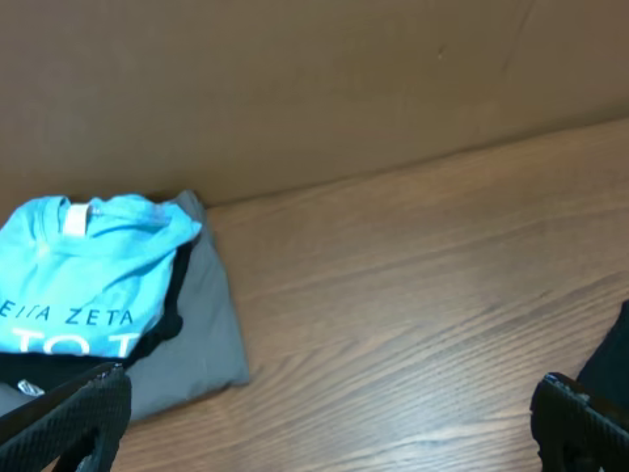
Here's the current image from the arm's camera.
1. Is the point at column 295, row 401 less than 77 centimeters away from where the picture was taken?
yep
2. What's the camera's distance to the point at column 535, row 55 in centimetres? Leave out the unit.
52.9
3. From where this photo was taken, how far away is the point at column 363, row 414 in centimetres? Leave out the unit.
46.5
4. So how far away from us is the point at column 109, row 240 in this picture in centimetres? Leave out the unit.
44.7
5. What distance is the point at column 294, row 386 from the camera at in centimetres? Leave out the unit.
49.1
